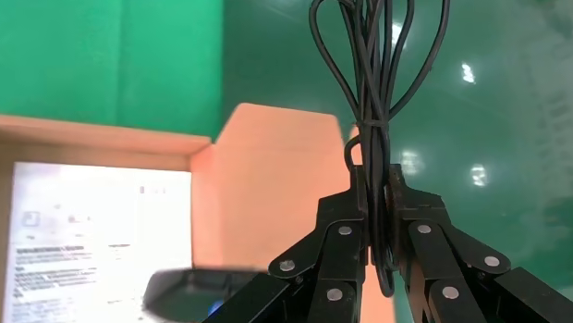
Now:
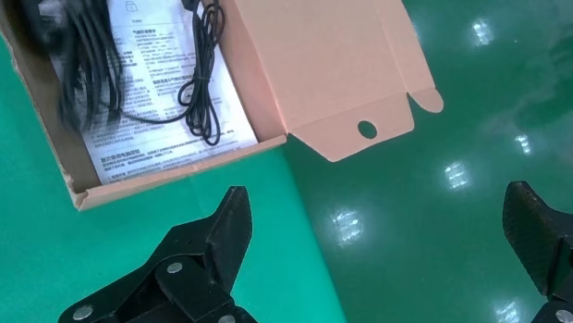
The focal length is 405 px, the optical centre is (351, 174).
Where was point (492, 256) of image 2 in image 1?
out of view
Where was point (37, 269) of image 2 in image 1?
out of view
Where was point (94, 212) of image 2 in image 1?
out of view
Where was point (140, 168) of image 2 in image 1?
out of view
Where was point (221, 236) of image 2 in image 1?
on the gripper
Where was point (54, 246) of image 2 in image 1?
out of view
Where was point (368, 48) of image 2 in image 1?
hidden
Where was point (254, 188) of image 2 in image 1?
out of view
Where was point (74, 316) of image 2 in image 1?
on the gripper
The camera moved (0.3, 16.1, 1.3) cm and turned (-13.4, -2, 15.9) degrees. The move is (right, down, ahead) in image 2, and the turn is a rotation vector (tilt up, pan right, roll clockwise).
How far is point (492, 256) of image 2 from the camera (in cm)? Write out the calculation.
Match in image 1: out of view, so can't triangulate
Depth ≈ 64.7 cm
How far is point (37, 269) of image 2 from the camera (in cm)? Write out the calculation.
Match in image 1: out of view, so can't triangulate
Depth ≈ 28.7 cm
